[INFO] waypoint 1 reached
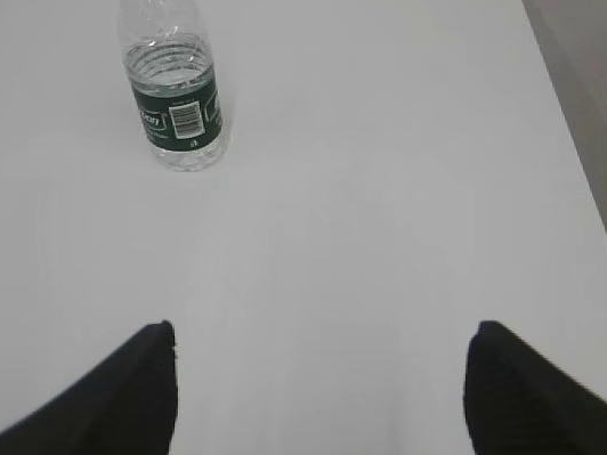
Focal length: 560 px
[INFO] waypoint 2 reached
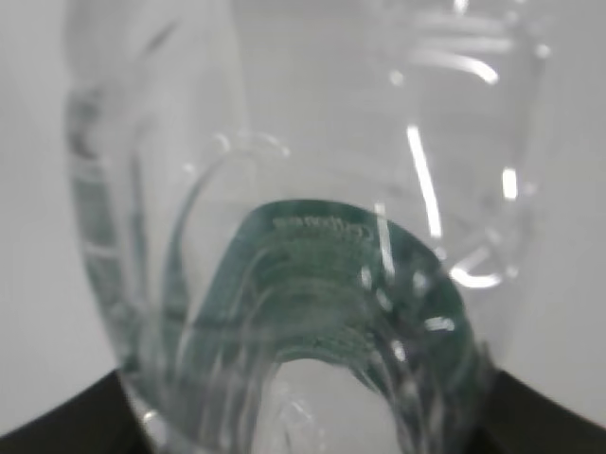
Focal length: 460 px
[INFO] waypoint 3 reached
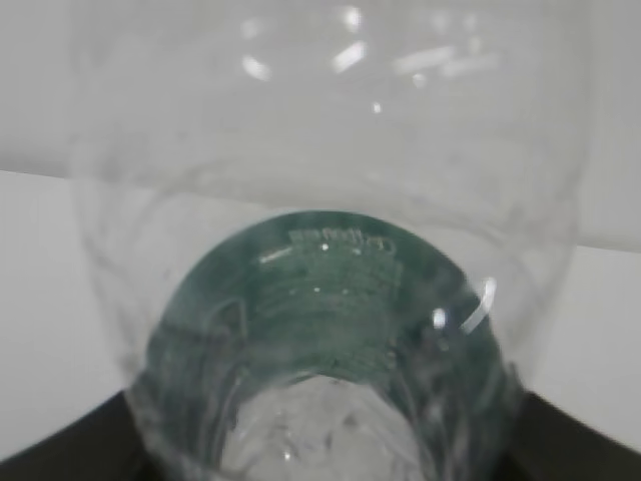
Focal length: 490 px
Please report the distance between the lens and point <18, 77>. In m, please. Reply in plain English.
From the lens, point <18, 77> is about 0.375 m away.
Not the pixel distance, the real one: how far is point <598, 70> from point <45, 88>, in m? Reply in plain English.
Between point <598, 70> and point <45, 88>, the distance is 0.404 m.
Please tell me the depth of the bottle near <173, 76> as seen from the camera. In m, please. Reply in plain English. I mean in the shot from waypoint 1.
The range from the camera to the bottle near <173, 76> is 0.380 m.
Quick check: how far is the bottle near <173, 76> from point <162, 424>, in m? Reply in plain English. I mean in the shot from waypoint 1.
The direct distance between the bottle near <173, 76> and point <162, 424> works out to 0.311 m.
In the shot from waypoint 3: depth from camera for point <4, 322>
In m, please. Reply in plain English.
From where the picture was taken, point <4, 322> is about 0.266 m away.
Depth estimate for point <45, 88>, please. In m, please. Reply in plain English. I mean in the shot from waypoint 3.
The distance from the camera to point <45, 88> is 0.378 m.
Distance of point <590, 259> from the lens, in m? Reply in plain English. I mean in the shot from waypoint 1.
The distance between the lens and point <590, 259> is 0.399 m.
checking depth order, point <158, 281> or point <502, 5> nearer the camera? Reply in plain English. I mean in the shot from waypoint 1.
Point <158, 281> and point <502, 5> differ in depth, and the closer of them is point <158, 281>.
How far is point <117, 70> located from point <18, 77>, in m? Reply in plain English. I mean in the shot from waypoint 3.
A straight line from point <117, 70> to point <18, 77> would be 0.080 m long.
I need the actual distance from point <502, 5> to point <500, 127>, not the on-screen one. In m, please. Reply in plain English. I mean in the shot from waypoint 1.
In the real scene, point <502, 5> and point <500, 127> are separated by 0.192 m, point to point.
